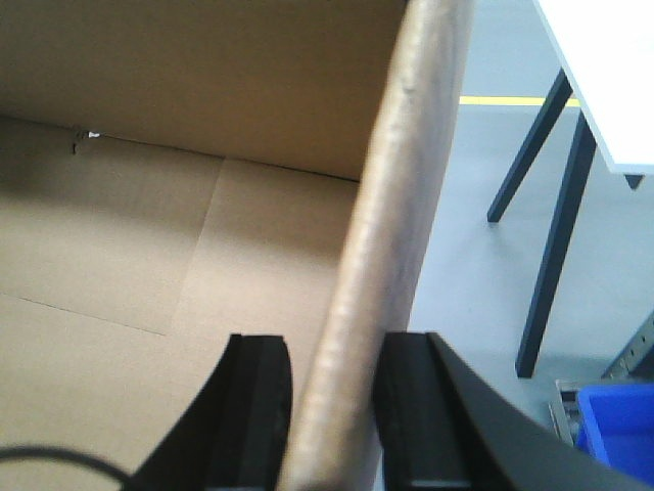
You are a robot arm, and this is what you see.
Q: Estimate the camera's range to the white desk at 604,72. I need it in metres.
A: 0.831
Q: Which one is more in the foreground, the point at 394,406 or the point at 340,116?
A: point at 394,406
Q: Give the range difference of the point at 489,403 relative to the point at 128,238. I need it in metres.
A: -0.270
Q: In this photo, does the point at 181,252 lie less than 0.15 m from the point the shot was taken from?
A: no
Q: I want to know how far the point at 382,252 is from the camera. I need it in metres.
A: 0.095
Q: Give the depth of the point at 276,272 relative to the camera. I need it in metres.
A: 0.331
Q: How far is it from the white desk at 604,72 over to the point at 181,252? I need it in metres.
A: 0.785
